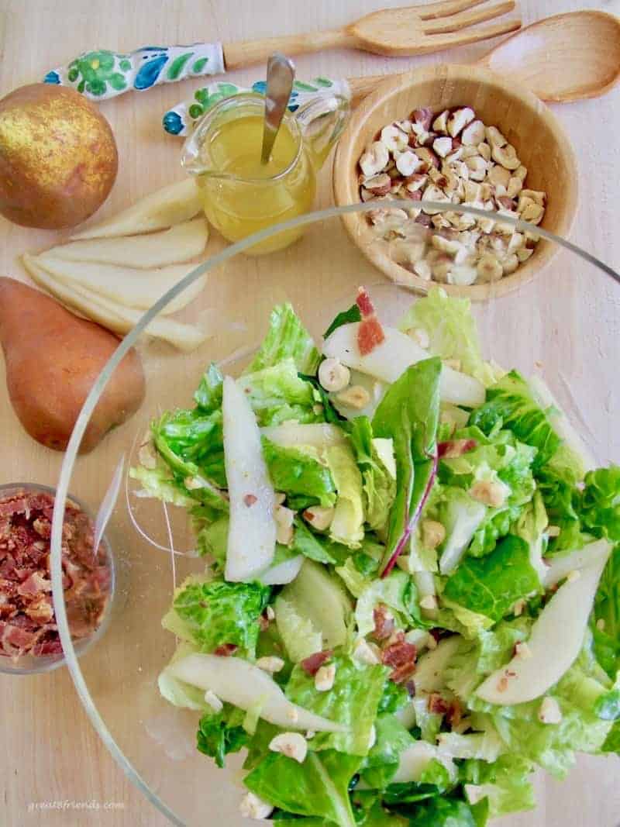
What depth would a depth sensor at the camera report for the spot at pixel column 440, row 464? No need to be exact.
67 cm
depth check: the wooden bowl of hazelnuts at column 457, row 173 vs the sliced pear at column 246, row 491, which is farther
the wooden bowl of hazelnuts
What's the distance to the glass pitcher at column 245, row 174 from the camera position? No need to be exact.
76 cm
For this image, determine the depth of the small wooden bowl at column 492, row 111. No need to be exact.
79 cm
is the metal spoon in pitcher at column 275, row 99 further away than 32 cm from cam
yep
